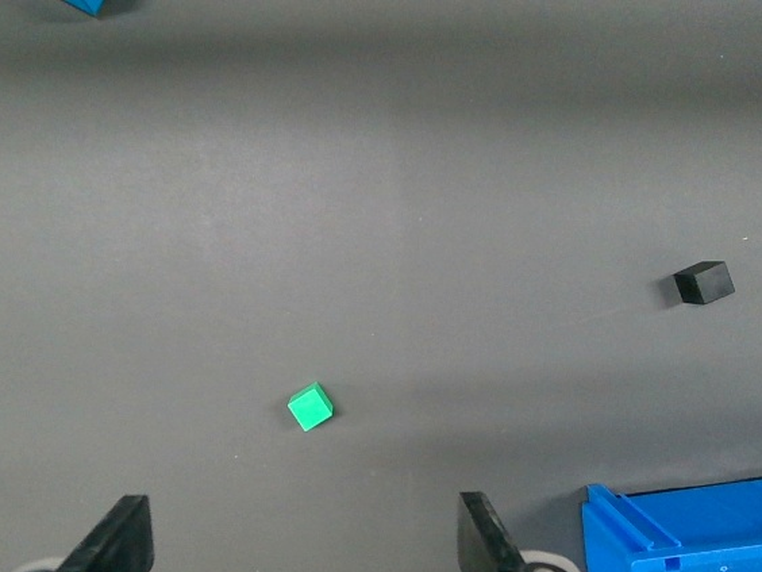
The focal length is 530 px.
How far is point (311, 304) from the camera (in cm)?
58.7
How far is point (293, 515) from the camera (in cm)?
61.7
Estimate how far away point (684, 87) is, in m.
0.551
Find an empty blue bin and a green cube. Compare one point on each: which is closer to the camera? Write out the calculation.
Empty blue bin: at (678, 542), depth ~ 49.8 cm
Green cube: at (311, 406), depth ~ 56.9 cm
Comparison: 49.8 < 56.9
Closer: empty blue bin
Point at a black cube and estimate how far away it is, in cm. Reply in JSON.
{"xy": [701, 283], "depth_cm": 54.7}
